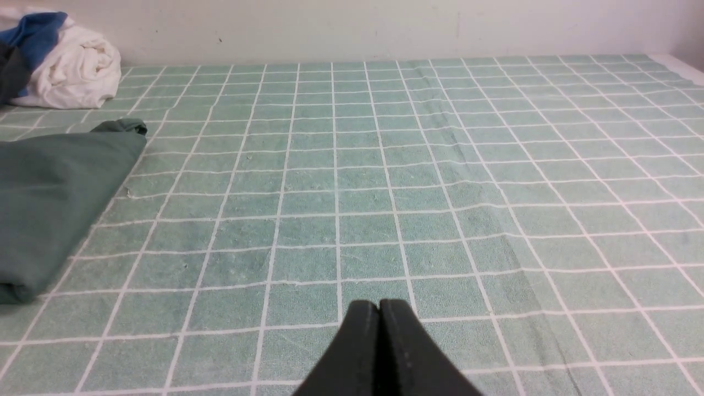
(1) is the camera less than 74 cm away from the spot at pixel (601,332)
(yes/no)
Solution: yes
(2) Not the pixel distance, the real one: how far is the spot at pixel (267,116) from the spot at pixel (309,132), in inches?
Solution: 2.6 in
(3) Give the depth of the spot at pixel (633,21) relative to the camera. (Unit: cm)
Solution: 73.9 cm
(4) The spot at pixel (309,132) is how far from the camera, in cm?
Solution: 55.5 cm
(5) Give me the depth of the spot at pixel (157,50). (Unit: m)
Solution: 0.744 m
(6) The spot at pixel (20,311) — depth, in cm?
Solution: 32.7 cm
